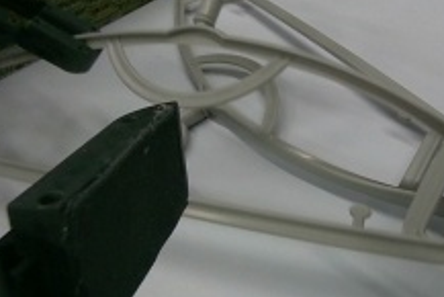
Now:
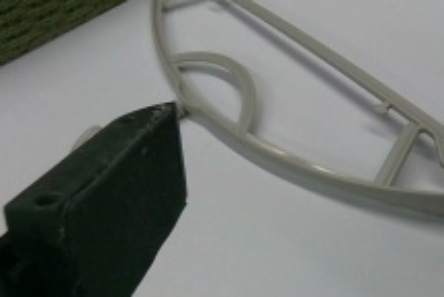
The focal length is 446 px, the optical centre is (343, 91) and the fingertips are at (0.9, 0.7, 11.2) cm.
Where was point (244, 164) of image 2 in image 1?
[268, 167]
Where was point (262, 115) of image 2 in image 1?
[285, 118]
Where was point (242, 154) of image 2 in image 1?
[266, 157]
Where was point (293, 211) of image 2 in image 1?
[317, 215]
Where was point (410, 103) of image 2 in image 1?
[434, 109]
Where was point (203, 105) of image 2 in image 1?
[226, 107]
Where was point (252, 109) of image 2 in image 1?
[275, 112]
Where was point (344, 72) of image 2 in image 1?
[367, 77]
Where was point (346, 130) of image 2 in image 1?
[369, 134]
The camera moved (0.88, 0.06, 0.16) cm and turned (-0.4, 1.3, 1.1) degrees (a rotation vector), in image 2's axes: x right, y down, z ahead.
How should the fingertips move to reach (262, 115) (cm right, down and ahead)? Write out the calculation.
Match in image 1: (285, 118)
Lens distortion: small
With the camera's turn undone = (285, 118) rotated by (0.4, -1.3, -1.1) degrees = (275, 116)
Parallax in x = 275 − 262 = 13 px
Pixels from centre = 275 − 343 = -68 px
Depth = (focal length × move right − pixels from centre × move ahead) ÷ parallax = (446 × 0.88 − (-68) × 0.16) ÷ 13 = (392.48 − (-10.88)) ÷ 13 = 403.36 ÷ 13 = 31.0 cm
Right of the camera = (x − centre x) × depth ÷ focal length = (262 − 343) × 31.0 ÷ 446 = -5.6 cm
Down from the camera = (y − centre y) × depth ÷ focal length = (115 − 91) × 31.0 ÷ 446 = 1.7 cm
Offset = (right, down, depth) − fingertips = (-5.6, 1.7, 31.0) − (0.9, 0.7, 11.2) = (-6.5, 1.0, 19.8) cm
If I closed now, would that point be between the fingertips? no
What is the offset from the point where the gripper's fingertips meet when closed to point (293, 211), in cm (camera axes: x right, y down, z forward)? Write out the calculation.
Match in image 1: (317, 215)
Lens distortion: small
With the camera's turn undone = (317, 215) rotated by (0.4, -1.3, -1.1) degrees = (309, 212)
Parallax in x = 309 − 293 = 16 px
Pixels from centre = 309 − 343 = -34 px
Depth = (focal length × move right − pixels from centre × move ahead) ÷ parallax = (446 × 0.88 − (-34) × 0.16) ÷ 16 = (392.48 − (-5.44)) ÷ 16 = 397.92 ÷ 16 = 24.9 cm
Right of the camera = (x − centre x) × depth ÷ focal length = (293 − 343) × 24.9 ÷ 446 = -2.8 cm
Down from the camera = (y − centre y) × depth ÷ focal length = (211 − 91) × 24.9 ÷ 446 = 6.7 cm
Offset = (right, down, depth) − fingertips = (-2.8, 6.7, 24.9) − (0.9, 0.7, 11.2) = (-3.7, 6.0, 13.7) cm
If I closed now, would that point be between the fingertips? no
